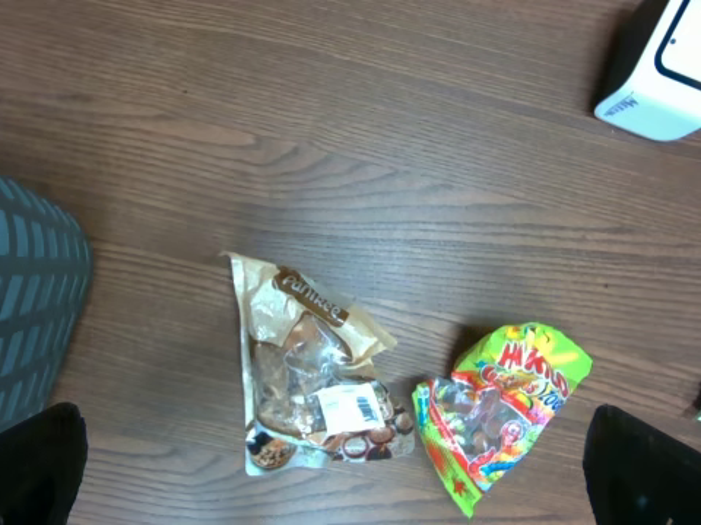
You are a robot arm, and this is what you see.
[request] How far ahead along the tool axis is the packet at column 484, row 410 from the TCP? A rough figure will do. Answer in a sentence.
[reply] Moving straight along its axis, the tool tip reaches the level of the packet at column 484, row 410 after 9 inches.
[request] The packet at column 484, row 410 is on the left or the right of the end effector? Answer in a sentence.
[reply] Horizontally, the packet at column 484, row 410 is offset from the gripper to the right.
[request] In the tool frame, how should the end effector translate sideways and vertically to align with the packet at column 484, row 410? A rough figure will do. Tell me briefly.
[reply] You'd move 5 inches right and 8 inches down.
